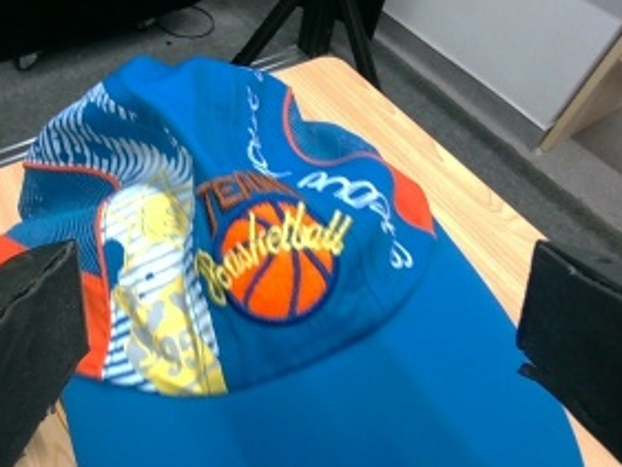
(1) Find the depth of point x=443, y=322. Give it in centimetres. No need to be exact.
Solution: 15 centimetres.
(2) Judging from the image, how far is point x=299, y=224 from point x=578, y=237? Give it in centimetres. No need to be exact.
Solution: 143 centimetres.
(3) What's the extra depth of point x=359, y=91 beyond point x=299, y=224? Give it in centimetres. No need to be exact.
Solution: 47 centimetres.
